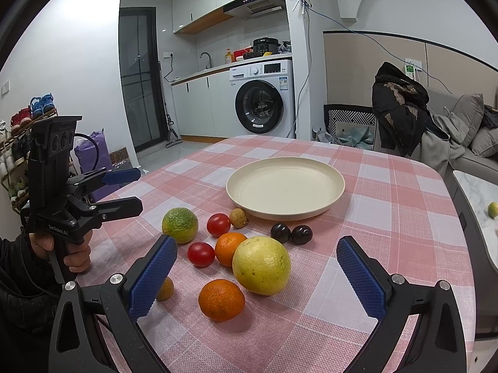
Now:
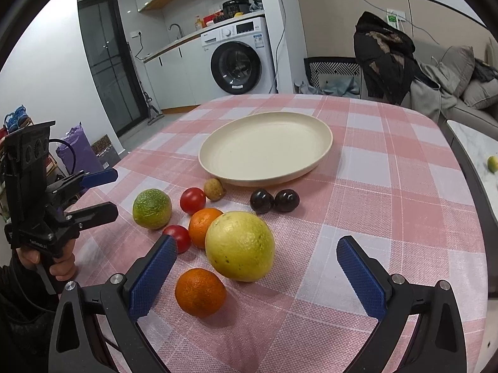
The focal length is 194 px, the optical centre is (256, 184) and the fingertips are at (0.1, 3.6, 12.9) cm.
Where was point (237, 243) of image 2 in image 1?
[264, 260]
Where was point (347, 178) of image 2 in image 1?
[354, 221]
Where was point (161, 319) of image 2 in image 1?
[176, 322]
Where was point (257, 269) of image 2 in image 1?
[276, 284]
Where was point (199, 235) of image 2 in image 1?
[226, 253]
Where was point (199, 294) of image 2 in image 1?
[224, 299]
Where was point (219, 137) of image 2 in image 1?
[244, 173]
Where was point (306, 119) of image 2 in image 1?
[322, 166]
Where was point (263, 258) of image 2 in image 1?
[282, 274]
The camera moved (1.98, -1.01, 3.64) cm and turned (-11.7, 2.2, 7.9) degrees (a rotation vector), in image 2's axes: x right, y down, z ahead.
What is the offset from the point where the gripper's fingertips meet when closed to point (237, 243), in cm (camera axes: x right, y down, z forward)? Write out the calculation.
Match in image 1: (264, 260)
Lens distortion: too large to triangulate
Depth ≈ 12.9 cm
Right of the camera ≈ -1.3 cm
Down from the camera ≈ 4.1 cm
From the fingertips = (right, down, depth) - fingertips = (-1.3, 4.1, 12.9) - (0.1, 3.6, 12.9) = (-1.4, 0.5, 0.0) cm
Between the fingers? yes
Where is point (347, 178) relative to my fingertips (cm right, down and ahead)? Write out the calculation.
Match in image 1: (354, 221)
Lens distortion: too large to triangulate
Depth ≈ 22.5 cm
Right of the camera ≈ 11.4 cm
Down from the camera ≈ -0.8 cm
From the fingertips = (right, down, depth) - fingertips = (11.4, -0.8, 22.5) - (0.1, 3.6, 12.9) = (11.3, -4.4, 9.6) cm
Between the fingers? no
